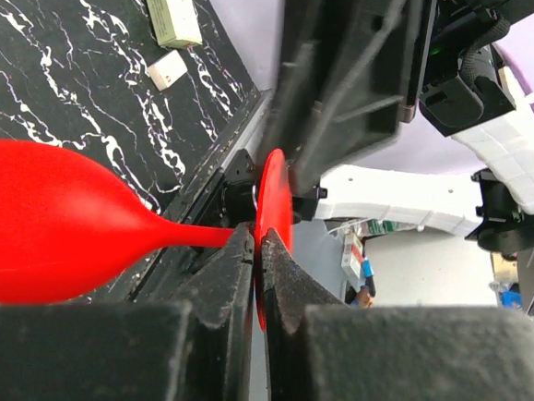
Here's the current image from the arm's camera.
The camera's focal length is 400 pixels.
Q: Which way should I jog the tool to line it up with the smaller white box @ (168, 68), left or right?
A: Pretty sure it's left.
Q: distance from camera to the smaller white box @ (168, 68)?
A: 50.2 centimeters, roughly.
